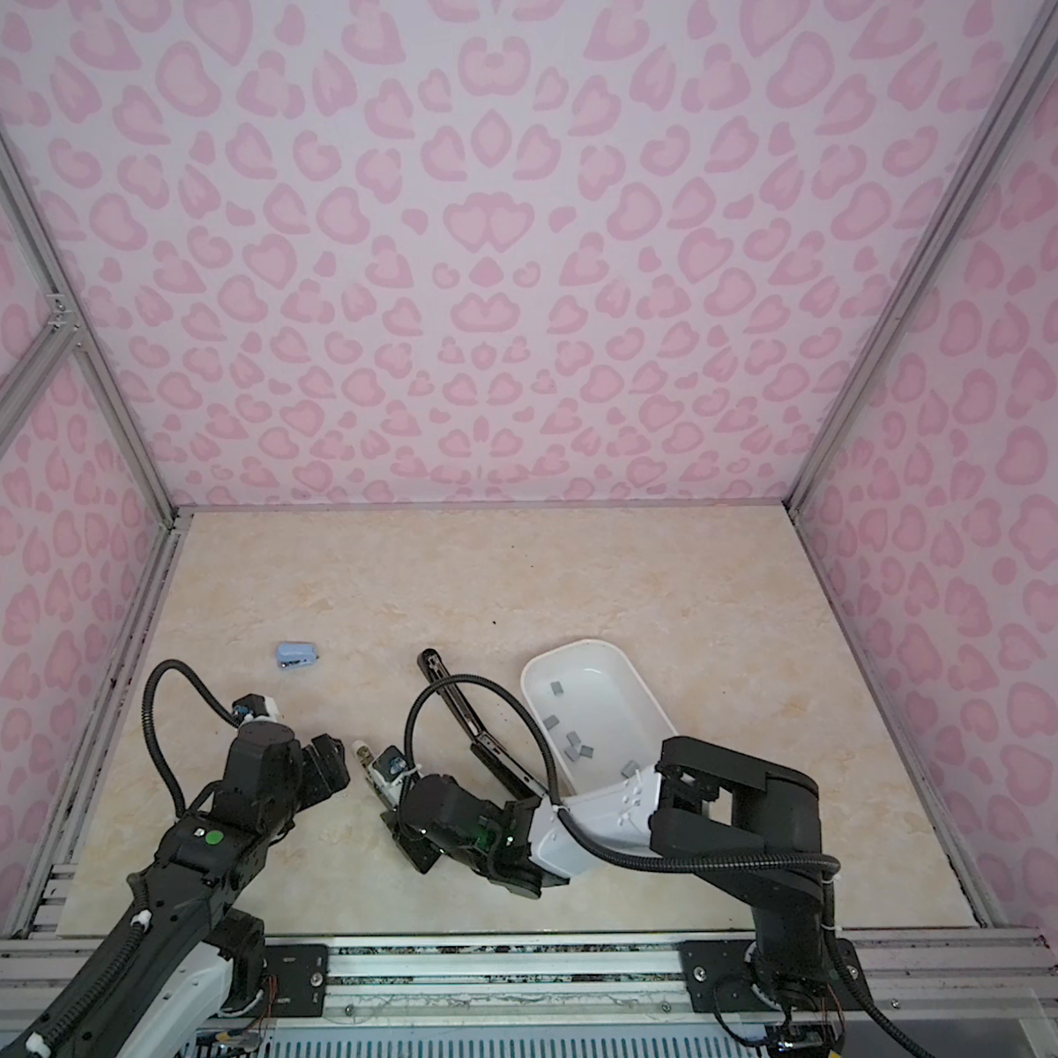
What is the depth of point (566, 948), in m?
0.780
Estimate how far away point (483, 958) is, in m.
0.774
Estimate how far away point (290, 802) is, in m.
0.716
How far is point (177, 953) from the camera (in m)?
0.533
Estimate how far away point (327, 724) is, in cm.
97.6
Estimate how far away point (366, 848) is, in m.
0.848
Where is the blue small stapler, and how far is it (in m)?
(290, 656), 1.004 m
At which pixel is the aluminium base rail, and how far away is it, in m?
(372, 979), 0.759 m
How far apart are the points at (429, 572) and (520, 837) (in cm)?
55.7
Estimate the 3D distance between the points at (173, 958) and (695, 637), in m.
0.836
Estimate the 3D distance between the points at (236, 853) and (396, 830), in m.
0.238
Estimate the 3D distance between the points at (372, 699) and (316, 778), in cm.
25.3
